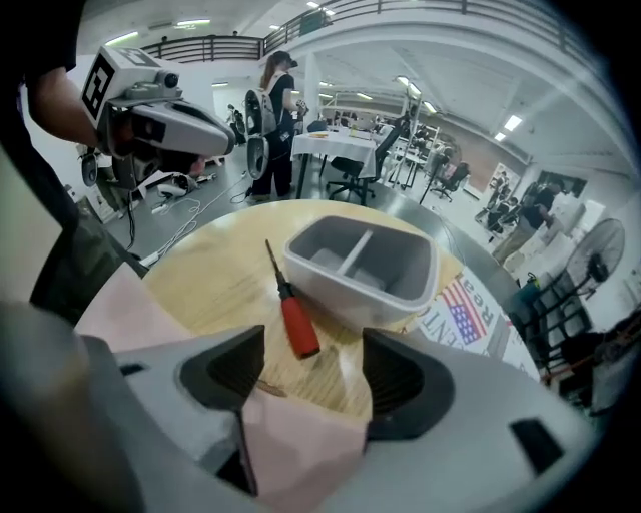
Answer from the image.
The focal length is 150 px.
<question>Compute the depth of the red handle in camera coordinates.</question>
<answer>13 centimetres</answer>
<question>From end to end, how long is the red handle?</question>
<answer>6 centimetres</answer>
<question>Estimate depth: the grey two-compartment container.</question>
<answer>18 centimetres</answer>
